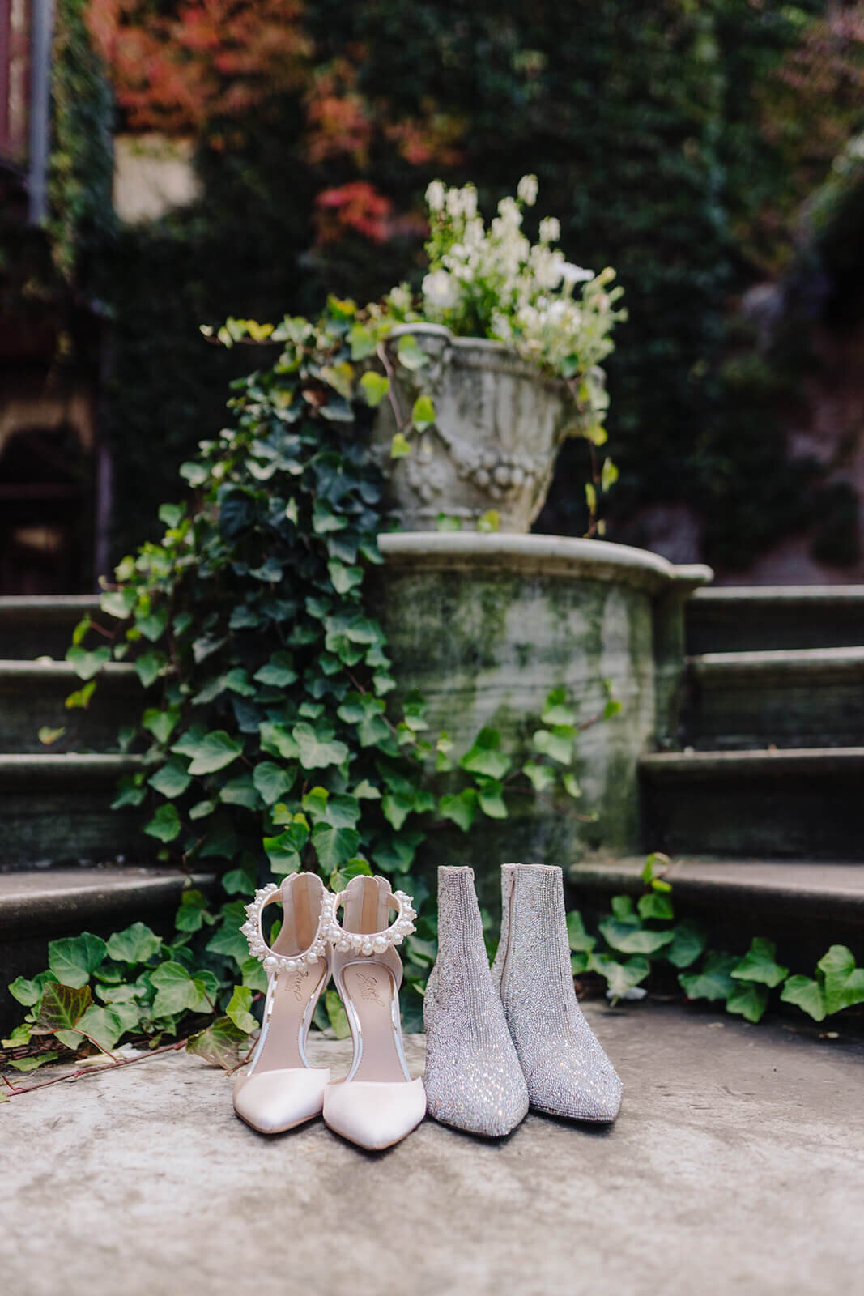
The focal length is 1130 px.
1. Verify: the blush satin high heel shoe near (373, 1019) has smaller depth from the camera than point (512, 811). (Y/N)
Y
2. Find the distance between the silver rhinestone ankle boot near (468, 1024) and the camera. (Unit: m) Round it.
~0.90 m
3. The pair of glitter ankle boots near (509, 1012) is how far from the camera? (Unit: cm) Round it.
~93 cm
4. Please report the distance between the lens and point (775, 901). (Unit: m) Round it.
~1.08 m
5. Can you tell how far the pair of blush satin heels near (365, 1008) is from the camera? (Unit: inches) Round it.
~37 in
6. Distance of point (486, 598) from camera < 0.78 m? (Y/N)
N
